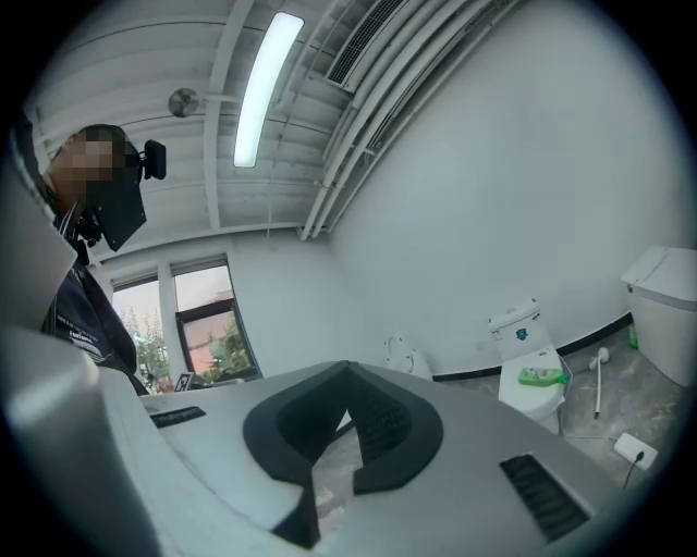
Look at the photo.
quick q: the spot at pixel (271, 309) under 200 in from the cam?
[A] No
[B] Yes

B

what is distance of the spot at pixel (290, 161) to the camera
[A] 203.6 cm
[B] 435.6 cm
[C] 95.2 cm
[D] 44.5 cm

A

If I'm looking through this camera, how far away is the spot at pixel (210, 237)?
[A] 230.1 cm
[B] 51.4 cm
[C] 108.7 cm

A

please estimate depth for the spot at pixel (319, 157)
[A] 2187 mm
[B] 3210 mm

A

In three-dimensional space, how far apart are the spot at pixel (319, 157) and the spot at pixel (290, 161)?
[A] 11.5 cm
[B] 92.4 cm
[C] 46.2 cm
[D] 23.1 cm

C

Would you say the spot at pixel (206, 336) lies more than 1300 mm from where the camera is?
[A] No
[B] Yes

B

